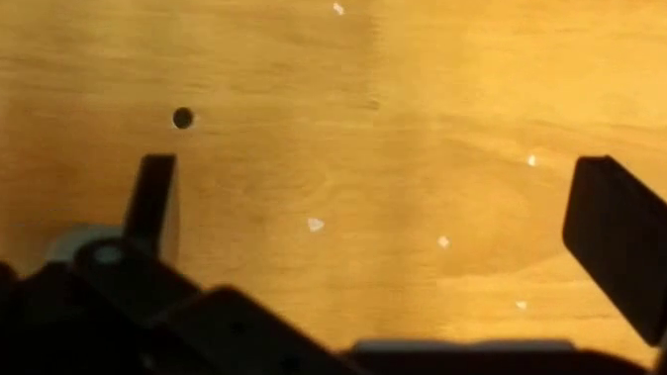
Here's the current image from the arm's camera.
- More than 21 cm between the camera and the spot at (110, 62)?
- Yes
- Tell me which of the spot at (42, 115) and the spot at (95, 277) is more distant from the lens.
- The spot at (42, 115)
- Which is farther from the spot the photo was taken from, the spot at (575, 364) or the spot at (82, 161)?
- The spot at (82, 161)
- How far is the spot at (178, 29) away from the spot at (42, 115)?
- 7.0 cm
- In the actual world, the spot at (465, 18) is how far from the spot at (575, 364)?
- 27.6 cm
